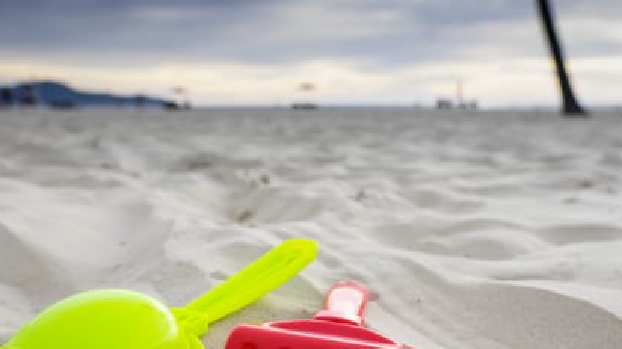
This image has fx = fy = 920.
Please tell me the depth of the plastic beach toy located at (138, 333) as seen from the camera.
43.3 cm or so.
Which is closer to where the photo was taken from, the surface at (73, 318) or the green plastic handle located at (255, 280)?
Closer: the surface at (73, 318)
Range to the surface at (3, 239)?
Maybe 71.1 cm.
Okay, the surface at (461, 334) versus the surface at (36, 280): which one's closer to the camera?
The surface at (461, 334).
